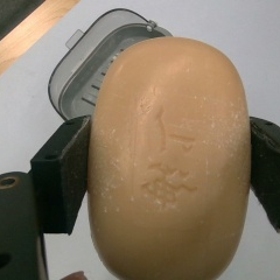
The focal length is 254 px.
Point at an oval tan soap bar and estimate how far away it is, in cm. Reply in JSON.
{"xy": [168, 157], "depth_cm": 8.0}
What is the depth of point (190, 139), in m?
0.083
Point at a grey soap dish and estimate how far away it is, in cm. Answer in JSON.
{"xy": [90, 82], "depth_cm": 25.0}
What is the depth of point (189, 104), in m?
0.086
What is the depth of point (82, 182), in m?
0.090
